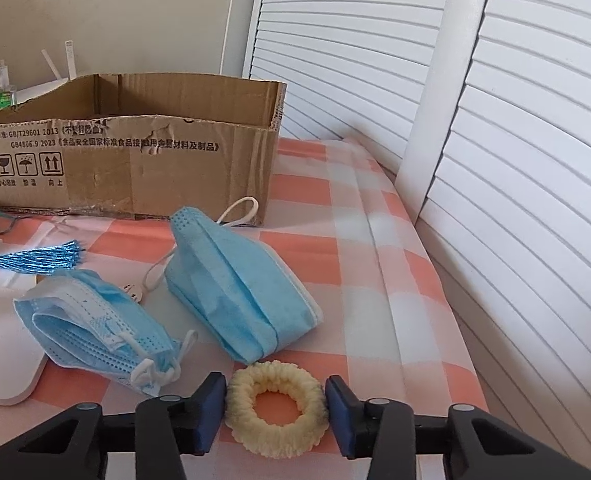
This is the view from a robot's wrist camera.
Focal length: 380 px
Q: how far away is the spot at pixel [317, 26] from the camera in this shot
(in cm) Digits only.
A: 62.0
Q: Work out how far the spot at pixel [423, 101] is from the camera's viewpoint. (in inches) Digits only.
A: 14.3
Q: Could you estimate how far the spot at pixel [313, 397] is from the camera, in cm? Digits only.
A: 13.1
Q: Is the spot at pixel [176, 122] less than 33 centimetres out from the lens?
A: yep
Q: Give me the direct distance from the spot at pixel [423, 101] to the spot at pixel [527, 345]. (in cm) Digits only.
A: 25.3
